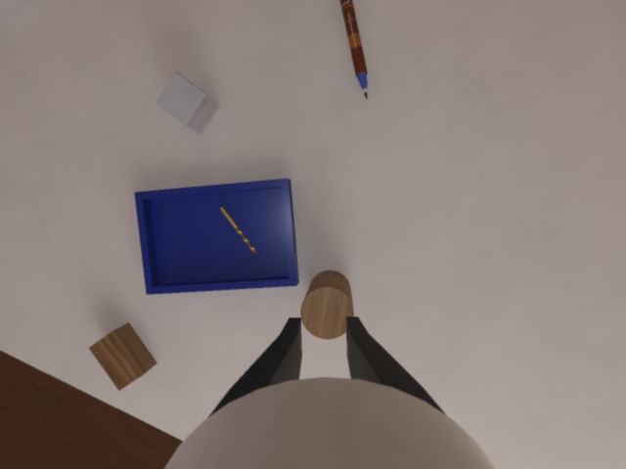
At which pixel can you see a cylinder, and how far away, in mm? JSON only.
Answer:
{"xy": [327, 305], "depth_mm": 227}

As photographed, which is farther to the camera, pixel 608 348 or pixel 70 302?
pixel 70 302

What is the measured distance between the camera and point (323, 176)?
0.284 meters

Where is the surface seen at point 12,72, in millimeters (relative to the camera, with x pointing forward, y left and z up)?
(302, 286, 154)

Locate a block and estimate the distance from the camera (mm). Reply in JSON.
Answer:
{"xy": [188, 104], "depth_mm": 259}

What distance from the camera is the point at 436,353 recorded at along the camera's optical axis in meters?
0.288

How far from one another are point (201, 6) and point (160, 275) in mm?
246

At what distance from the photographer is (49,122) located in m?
0.303

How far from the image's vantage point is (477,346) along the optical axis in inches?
11.18

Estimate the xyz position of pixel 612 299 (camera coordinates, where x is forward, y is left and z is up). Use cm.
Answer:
(27.1, -25.6, -5.5)

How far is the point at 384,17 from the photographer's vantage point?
0.270 metres

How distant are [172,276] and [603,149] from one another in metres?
0.390

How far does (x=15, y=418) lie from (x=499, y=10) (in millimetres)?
2136

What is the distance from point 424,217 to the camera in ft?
0.917

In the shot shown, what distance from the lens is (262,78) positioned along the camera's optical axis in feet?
0.927

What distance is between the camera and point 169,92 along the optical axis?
0.259m

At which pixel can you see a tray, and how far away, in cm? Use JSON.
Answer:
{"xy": [211, 243], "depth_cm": 29.5}

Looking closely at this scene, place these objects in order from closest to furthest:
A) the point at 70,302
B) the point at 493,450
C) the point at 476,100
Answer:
1. the point at 476,100
2. the point at 493,450
3. the point at 70,302

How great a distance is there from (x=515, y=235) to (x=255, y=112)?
0.827 feet

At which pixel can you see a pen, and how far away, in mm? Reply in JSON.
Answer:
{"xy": [355, 43], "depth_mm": 264}
